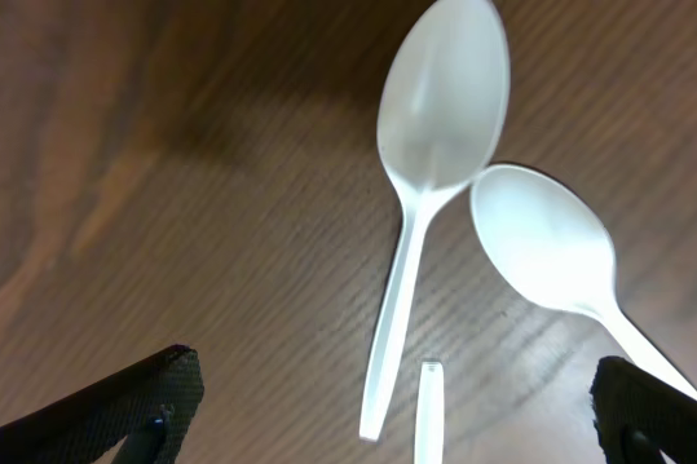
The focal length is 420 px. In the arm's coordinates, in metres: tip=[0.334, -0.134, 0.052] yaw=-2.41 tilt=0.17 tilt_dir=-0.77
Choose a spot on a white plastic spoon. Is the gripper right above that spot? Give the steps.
White plastic spoon: pixel (542, 233)
Where the gripper would land: (395, 282)
Offset right in the picture ~ 0.051 m
Offset up in the picture ~ 0.020 m
Picture right, in the arm's axes = (cos(yaw), sin(yaw)) = (cos(-2.41), sin(-2.41)) = (-0.744, -0.668)
Picture up, in the arm's axes = (-sin(yaw), cos(yaw)) = (0.668, -0.744)
Move = offset right * picture right + offset up * picture up = 0.051 * (-0.744, -0.668) + 0.020 * (0.668, -0.744) = (-0.025, -0.049) m
Goal = tip + move = (0.334, -0.134) + (-0.025, -0.049) = (0.309, -0.183) m
Distance to move = sqrt((-0.025)**2 + (-0.049)**2) = 0.055 m
Lined up (within 0.02 m)? 0.055 >= 0.02, so no
